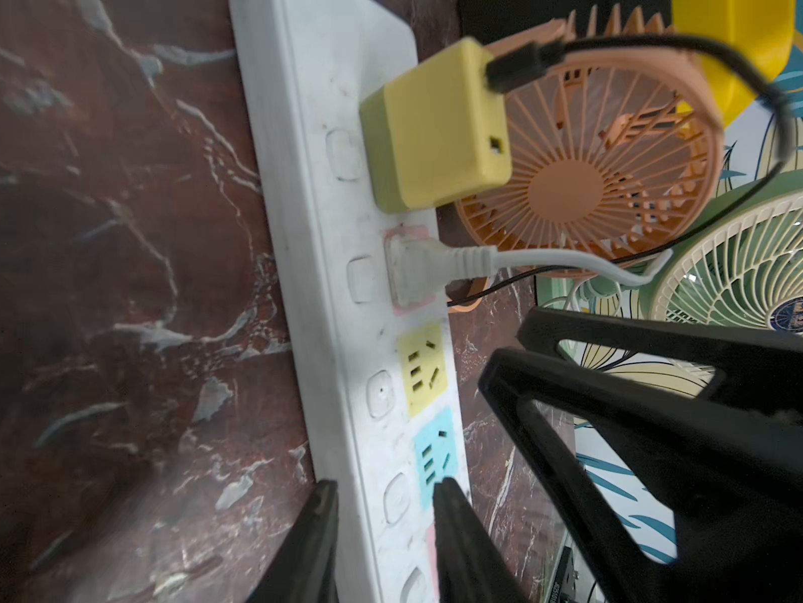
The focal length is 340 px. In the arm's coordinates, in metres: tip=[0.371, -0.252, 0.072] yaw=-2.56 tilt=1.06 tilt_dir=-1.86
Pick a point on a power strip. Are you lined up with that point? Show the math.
Power strip: pixel (320, 51)
Spot straight below the gripper: (270, 456)
Error right in the picture ≈ -0.011 m (measured in the arm's xy plane; from this camera angle, the point appears right of the landing spot)
Error up in the picture ≈ 0.131 m
Picture right, in the arm's axes = (cos(yaw), sin(yaw)) = (cos(-2.56), sin(-2.56)) = (-0.836, -0.549)
Picture up, in the arm's axes = (-sin(yaw), cos(yaw)) = (0.549, -0.836)
Move = error right · picture right + error up · picture up = -0.011 · (-0.836, -0.549) + 0.131 · (0.549, -0.836) = (0.081, -0.103) m
Target = tip + move = (0.371, -0.252) + (0.081, -0.103) = (0.452, -0.355) m
Length of the move = √(0.081² + (-0.103)²) = 0.131 m
Lined up (within 0.02 m)? 0.131 ≥ 0.02, so no
